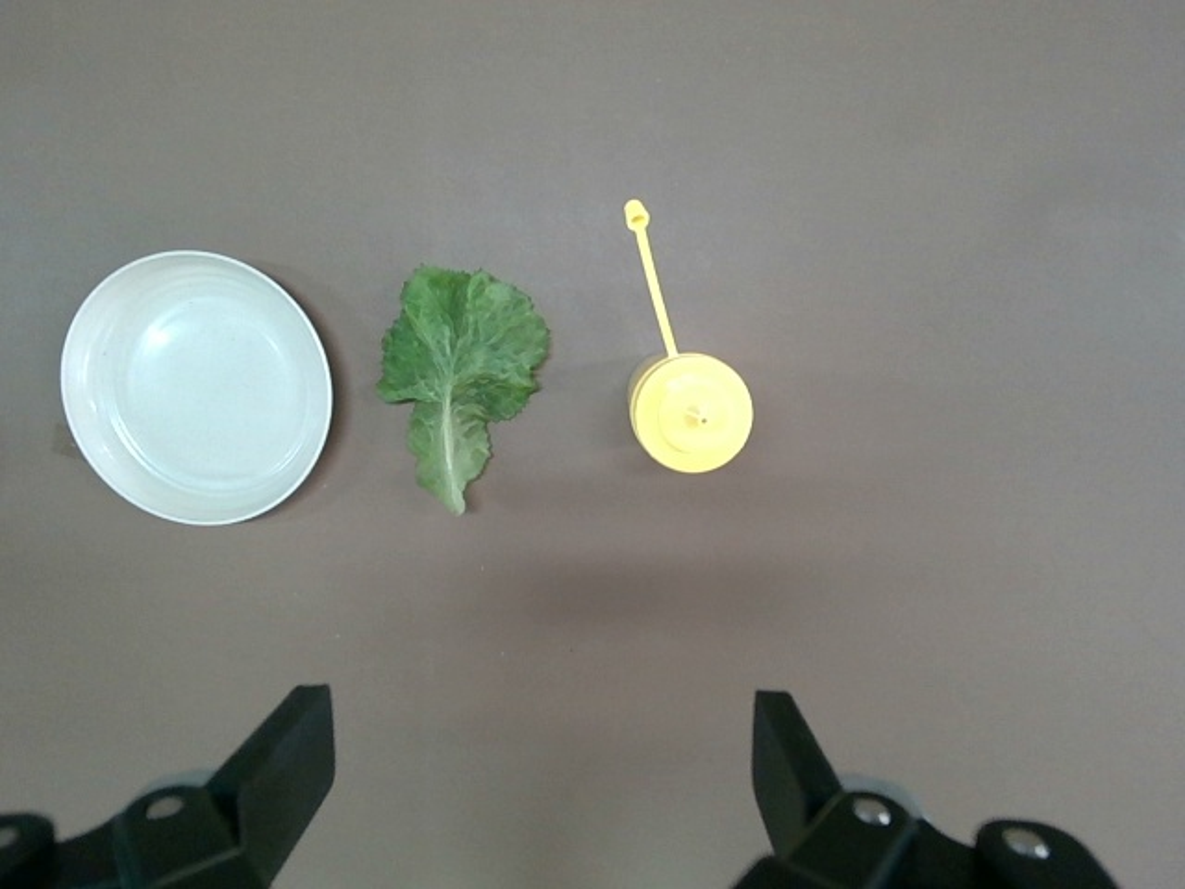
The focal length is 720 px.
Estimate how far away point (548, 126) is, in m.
0.51
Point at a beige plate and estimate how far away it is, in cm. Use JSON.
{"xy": [199, 388], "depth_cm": 53.2}
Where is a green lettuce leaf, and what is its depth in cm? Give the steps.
Location: (461, 376)
Edge pixels: (407, 442), (503, 282)
Size in the image = √((503 − 407)² + (442 − 282)²) = 187 px
True size ≈ 13.9 cm
Distance from the camera = focal length × true size / size in the image = 720 × 13.9 / 187 = 53.5 cm
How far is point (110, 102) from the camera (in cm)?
51.4
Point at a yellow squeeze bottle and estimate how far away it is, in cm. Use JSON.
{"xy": [693, 410], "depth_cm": 36.4}
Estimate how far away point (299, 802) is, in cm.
13.4
